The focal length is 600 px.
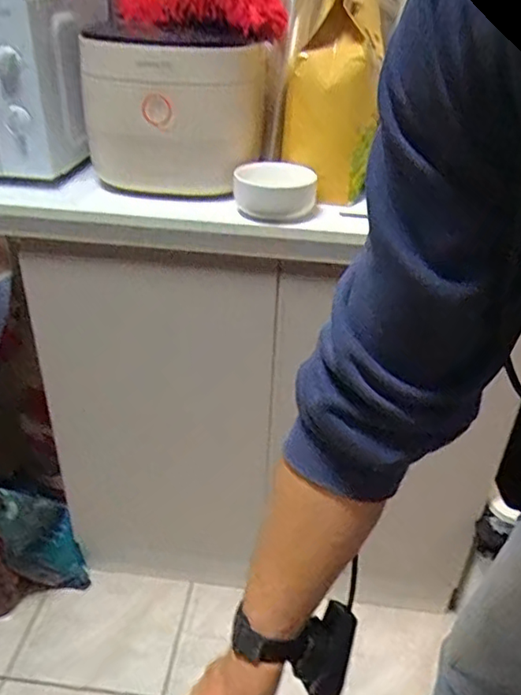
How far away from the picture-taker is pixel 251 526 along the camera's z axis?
1327 millimetres

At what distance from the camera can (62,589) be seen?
127.8 cm

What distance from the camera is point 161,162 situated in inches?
32.60

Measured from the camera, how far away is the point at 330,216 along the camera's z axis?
2.820 ft

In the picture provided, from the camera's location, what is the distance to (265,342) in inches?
47.79

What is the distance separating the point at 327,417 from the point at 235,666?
0.234m

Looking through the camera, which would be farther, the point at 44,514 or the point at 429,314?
the point at 44,514

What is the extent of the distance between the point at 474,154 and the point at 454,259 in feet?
0.172

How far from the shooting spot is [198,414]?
3.972 ft

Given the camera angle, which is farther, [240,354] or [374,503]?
[240,354]

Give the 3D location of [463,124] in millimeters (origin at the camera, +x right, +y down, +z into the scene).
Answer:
(91, -100, 265)

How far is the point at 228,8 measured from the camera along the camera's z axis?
0.836 metres

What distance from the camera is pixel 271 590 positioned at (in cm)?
43.9

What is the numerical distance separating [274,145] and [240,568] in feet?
2.894

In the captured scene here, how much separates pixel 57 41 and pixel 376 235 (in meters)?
0.721

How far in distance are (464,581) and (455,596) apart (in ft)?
0.146

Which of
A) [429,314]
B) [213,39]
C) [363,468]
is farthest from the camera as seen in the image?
[213,39]

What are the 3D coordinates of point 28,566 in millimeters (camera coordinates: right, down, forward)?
(-476, 451, 1233)

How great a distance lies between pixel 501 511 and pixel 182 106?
2.809 feet

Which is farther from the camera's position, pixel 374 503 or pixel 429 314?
pixel 374 503

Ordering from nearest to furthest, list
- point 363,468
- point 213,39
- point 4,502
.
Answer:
point 363,468 < point 213,39 < point 4,502

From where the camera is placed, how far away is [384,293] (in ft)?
1.105

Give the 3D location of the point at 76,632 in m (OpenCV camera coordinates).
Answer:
(-0.369, 0.574, 1.206)
